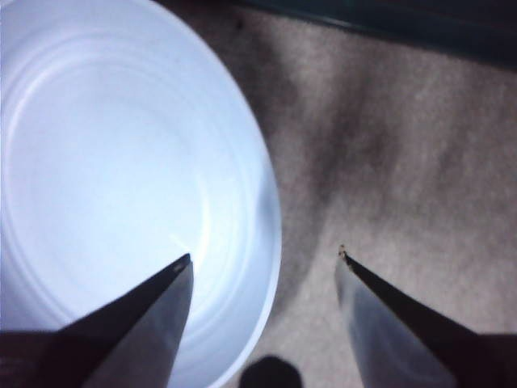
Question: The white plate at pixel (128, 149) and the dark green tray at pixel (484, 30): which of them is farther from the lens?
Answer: white plate

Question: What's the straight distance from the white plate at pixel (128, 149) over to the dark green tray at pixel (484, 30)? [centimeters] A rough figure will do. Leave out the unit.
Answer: 15

